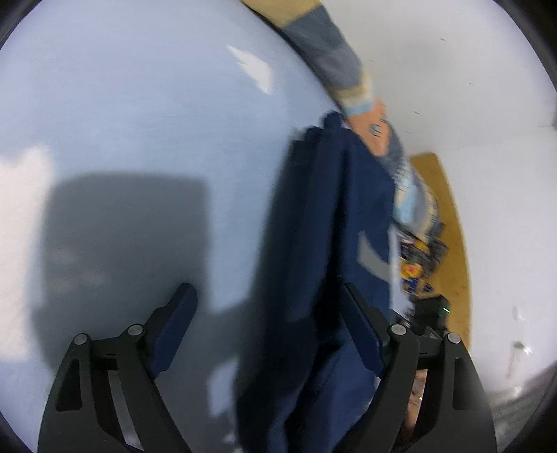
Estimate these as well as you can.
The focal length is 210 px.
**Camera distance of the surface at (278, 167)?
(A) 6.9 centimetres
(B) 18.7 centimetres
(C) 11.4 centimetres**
B

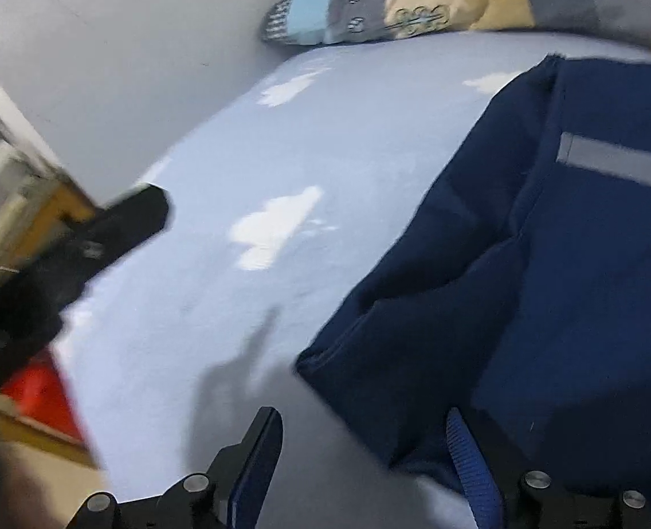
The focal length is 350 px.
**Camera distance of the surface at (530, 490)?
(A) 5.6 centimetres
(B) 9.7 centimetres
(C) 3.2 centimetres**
A

